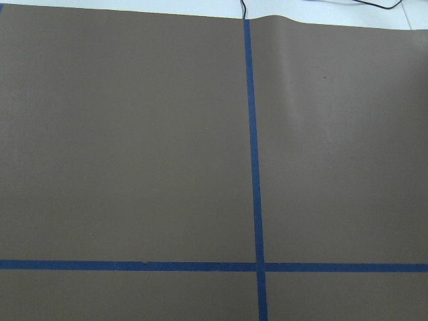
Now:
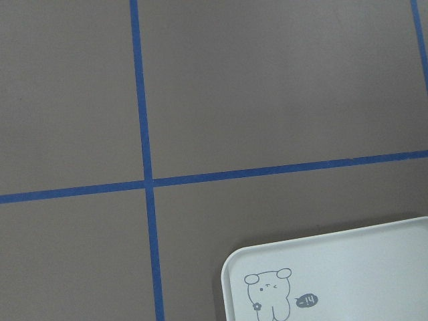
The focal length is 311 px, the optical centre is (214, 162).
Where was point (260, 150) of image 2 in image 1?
[37, 240]
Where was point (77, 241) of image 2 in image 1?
out of view
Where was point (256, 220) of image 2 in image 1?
out of view
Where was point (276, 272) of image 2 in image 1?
out of view
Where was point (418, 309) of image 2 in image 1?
out of view
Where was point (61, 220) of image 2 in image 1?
out of view
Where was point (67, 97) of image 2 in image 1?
out of view
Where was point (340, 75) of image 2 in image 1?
[154, 169]
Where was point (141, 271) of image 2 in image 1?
out of view
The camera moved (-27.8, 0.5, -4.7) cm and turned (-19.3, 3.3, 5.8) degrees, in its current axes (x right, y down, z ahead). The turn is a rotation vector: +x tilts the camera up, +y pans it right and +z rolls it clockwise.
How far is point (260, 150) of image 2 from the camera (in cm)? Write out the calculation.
Match in image 1: (37, 240)
Lens distortion: small
Without the rotation = (37, 240) rotated by (19.3, -3.3, -5.8) degrees = (23, 153)
Disparity in x = 23 - 260 = -237 px
Pixels from centre = 23 - 214 = -191 px
Depth = (focal length * move right - pixels from centre * move ahead) / disparity = (311 * (-27.8) - (-191) * (-4.7)) / (-237) = (-8645.8 - 897.7) / (-237) = -9543.5 / (-237) = 40.3 cm
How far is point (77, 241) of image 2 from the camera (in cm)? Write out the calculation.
Match in image 1: out of view, so can't triangulate
Depth ≈ 36.6 cm
